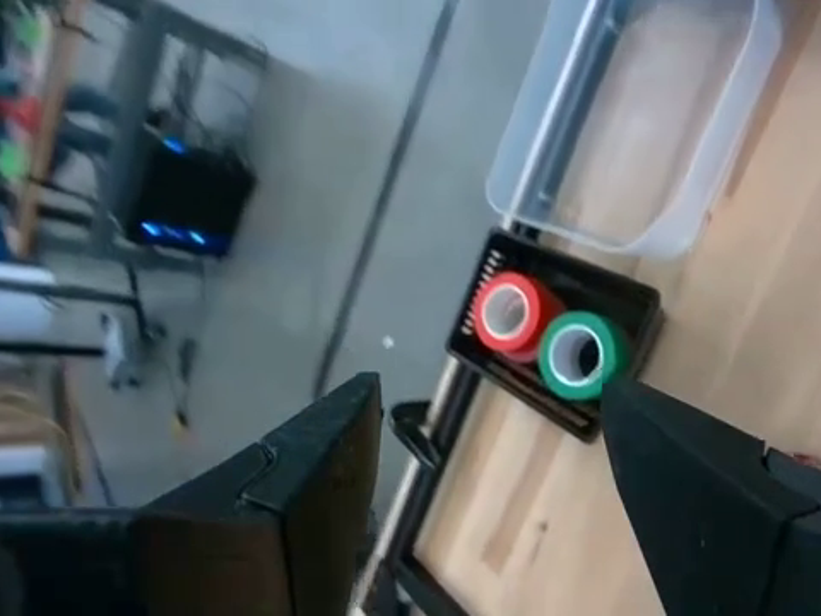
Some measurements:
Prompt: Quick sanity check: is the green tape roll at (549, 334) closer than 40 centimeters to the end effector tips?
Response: Yes

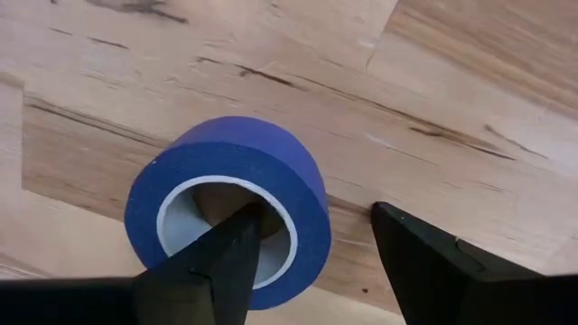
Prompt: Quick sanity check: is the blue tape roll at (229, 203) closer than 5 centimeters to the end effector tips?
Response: Yes

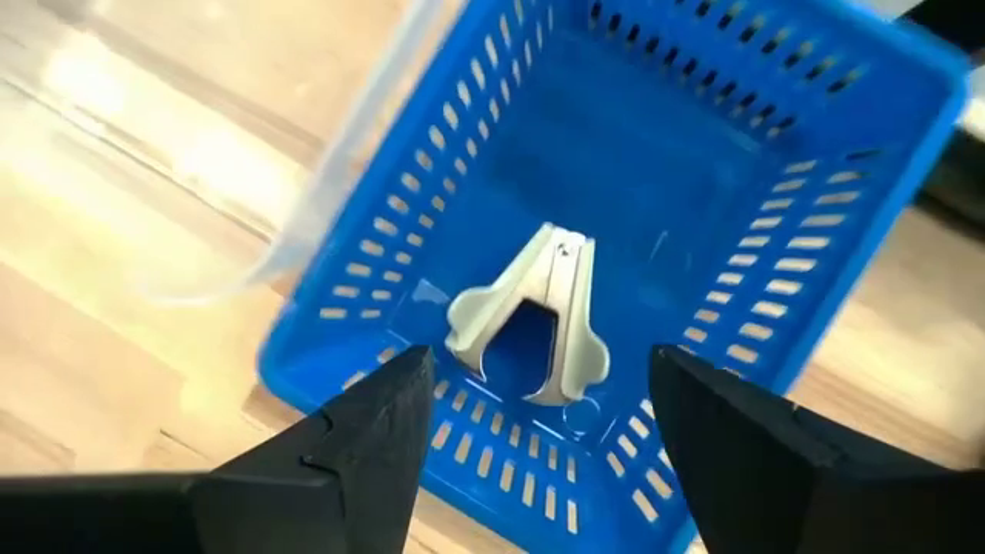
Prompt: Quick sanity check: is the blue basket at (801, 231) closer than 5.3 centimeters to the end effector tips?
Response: No

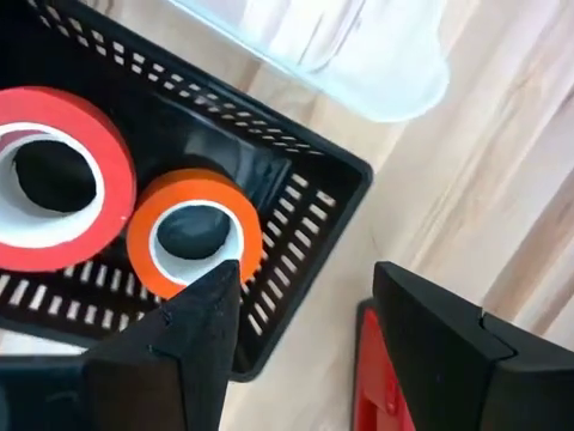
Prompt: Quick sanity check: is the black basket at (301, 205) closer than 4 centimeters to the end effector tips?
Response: No

